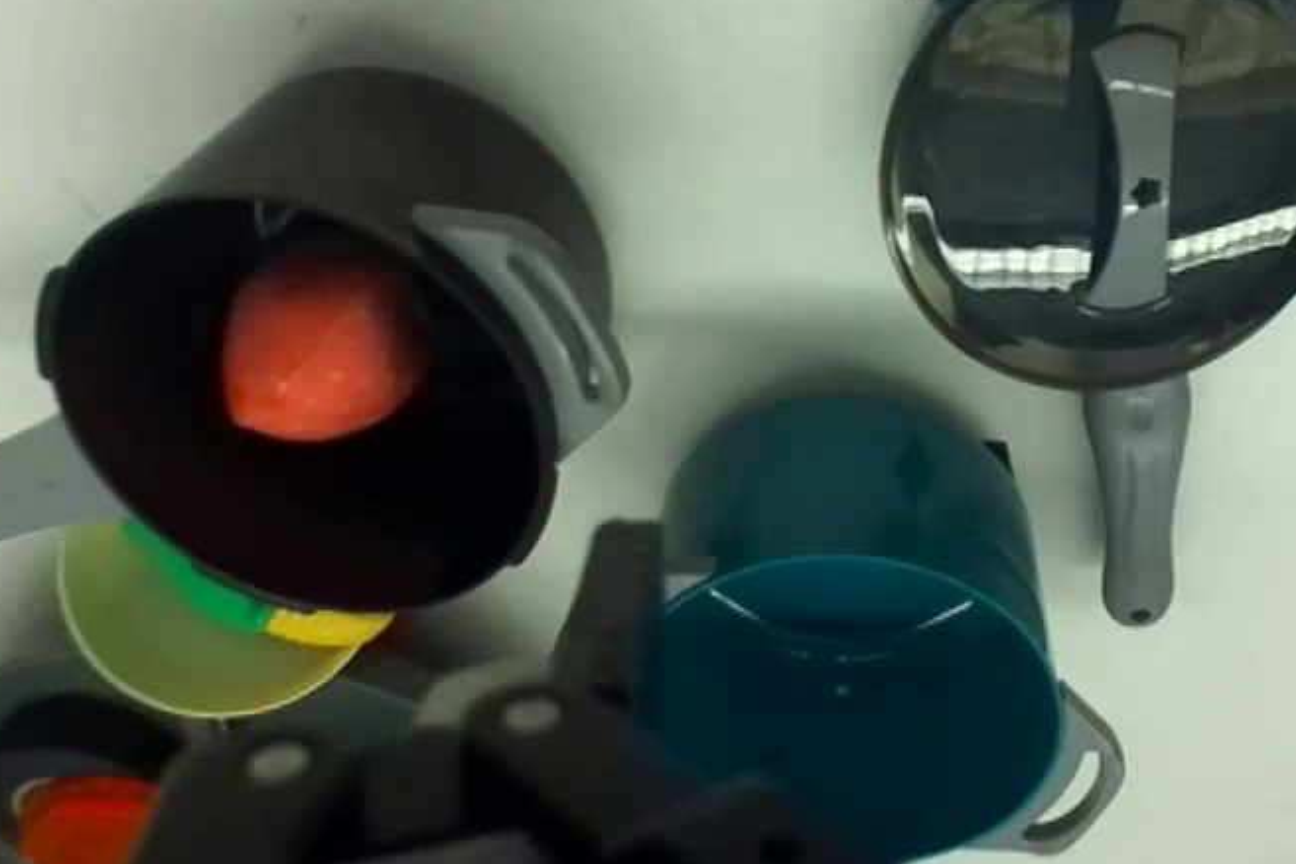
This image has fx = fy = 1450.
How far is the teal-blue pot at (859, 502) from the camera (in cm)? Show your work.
Real span ~ 13.2 cm
Opposite edges: (755, 406), (929, 853)
Span in pixels = sqrt((929 - 755)**2 + (853 - 406)**2) = 480 px
Depth = focal length * real span / span in pixels = 1450 * 13.2 / 480 = 39.9 cm
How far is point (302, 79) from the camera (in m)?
0.341
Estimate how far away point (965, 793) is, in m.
0.396
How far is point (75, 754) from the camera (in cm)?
46.5
